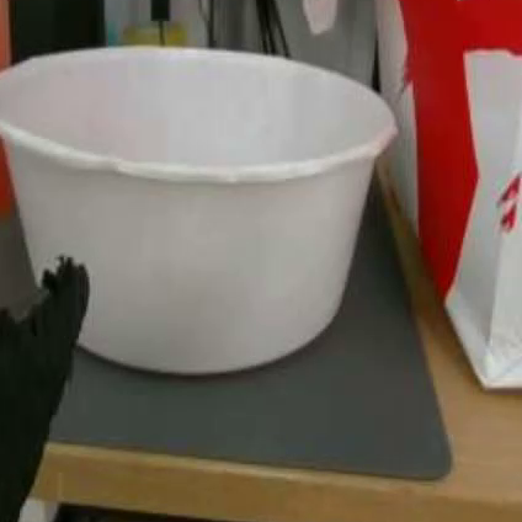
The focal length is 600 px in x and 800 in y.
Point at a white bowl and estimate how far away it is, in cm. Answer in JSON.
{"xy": [201, 177], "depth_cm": 25.2}
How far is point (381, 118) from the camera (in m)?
0.358
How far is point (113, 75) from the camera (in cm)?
42.2
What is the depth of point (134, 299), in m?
0.284
